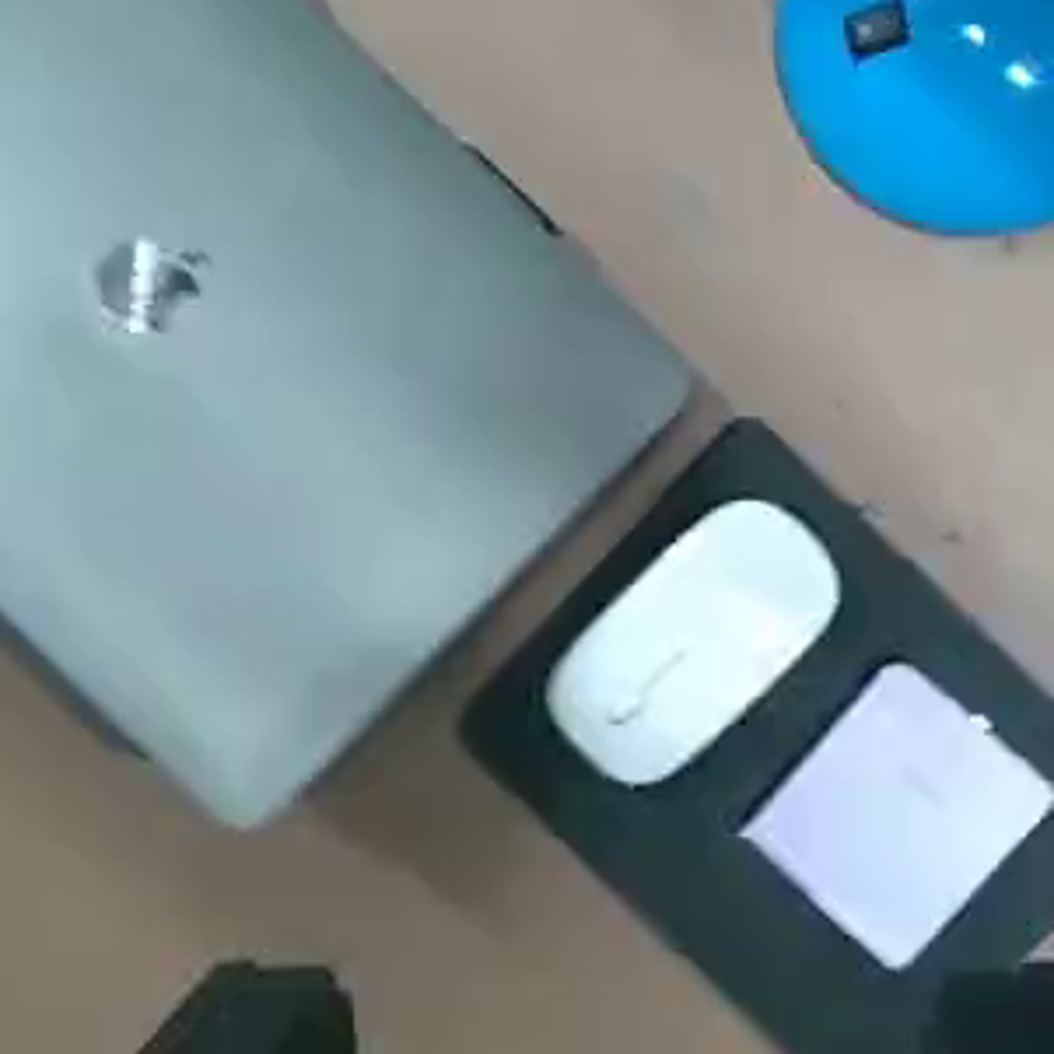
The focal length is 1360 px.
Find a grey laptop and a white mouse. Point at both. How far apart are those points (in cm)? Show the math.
Grey laptop: at (43, 204), depth ≈ 43.9 cm
White mouse: at (744, 590), depth ≈ 46.1 cm
Gap in the image plane ≈ 26.1 cm
Depth gap = 46.1 - 43.9 = 2.2 cm
Total distance = √(gap in the image plane² + depth gap²) = √(26.1² + 2.2²) = 26.2 cm
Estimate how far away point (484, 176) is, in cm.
46.1
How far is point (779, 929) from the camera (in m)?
0.494
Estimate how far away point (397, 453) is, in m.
0.443
